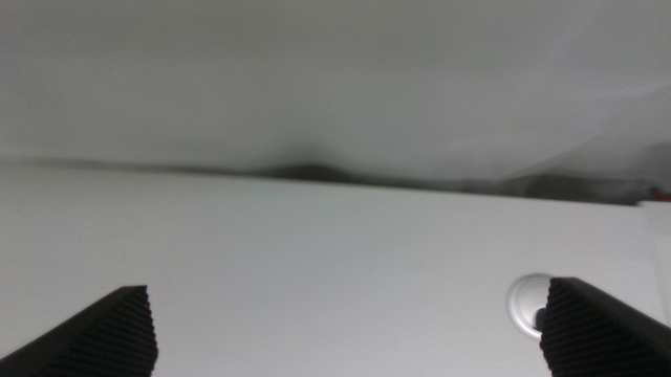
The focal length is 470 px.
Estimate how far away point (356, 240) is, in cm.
42.3
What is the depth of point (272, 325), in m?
0.390
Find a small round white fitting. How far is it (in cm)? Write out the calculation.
Position in the image: (532, 304)
Edges: (521, 330), (531, 273)
Size in pixels = √((531 - 521)² + (330 - 273)²) = 58 px
True size ≈ 4.9 cm
Distance = focal length · true size / size in pixels = 470 · 4.9 / 58 = 39.7 cm
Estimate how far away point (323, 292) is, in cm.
40.2
